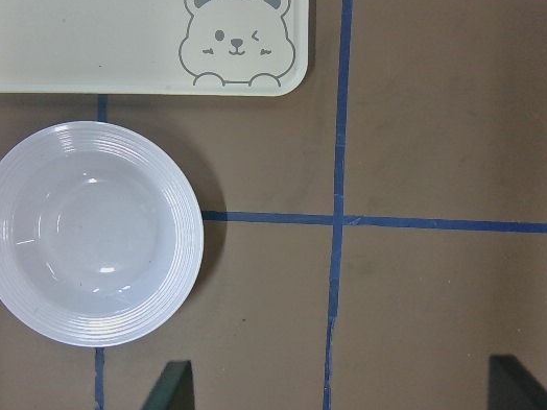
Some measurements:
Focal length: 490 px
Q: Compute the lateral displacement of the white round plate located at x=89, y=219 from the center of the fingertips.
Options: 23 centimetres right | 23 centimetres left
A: 23 centimetres left
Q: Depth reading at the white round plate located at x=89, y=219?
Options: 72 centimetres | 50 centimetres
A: 50 centimetres
